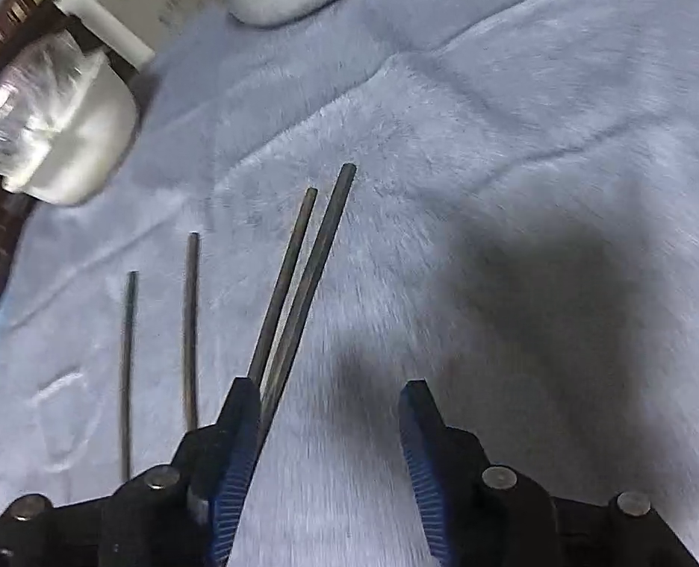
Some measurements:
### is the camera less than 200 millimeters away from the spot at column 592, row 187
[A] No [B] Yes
B

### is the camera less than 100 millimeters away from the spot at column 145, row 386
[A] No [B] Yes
A

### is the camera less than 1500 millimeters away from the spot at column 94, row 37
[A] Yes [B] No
A

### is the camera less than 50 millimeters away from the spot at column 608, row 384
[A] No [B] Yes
A

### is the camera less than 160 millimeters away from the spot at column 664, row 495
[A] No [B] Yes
B

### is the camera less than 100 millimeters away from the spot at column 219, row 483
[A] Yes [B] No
A

